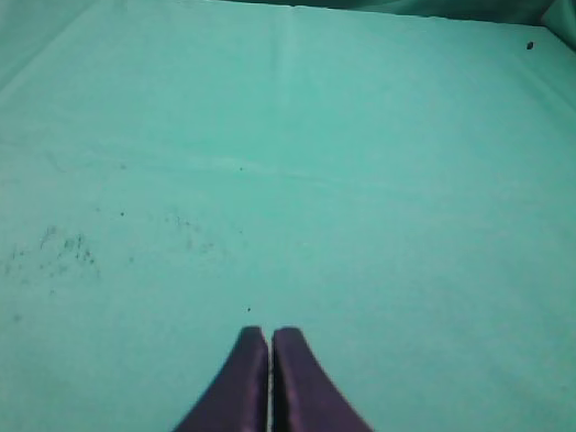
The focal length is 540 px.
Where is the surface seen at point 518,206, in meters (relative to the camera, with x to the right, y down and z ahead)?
(0.159, -0.007, 0.381)

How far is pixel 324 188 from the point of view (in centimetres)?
38.5

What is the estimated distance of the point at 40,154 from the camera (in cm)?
39.8

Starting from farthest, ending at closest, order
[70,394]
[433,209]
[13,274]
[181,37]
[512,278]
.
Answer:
[181,37] > [433,209] > [512,278] > [13,274] > [70,394]

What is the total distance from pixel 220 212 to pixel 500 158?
8.87 inches

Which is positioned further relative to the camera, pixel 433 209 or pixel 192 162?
pixel 192 162

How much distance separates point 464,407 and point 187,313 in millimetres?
146

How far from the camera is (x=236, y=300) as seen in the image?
0.989ft

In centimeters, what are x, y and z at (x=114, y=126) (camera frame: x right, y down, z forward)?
(-14.0, -7.2, 43.3)

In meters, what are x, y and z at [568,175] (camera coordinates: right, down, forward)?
(0.210, -0.031, 0.414)

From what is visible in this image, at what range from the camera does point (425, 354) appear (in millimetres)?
281

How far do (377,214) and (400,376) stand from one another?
124mm

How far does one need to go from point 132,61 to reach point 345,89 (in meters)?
0.213

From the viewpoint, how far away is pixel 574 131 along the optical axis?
0.466 m

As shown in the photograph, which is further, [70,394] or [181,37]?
[181,37]

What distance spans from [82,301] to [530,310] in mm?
248

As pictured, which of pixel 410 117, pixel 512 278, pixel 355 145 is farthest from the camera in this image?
pixel 410 117

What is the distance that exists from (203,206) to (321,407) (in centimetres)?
28.9

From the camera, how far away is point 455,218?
1.207 ft

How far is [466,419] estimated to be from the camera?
0.837 ft

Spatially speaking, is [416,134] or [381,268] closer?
[381,268]

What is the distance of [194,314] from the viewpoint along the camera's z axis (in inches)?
11.51

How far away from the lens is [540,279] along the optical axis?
32.7cm
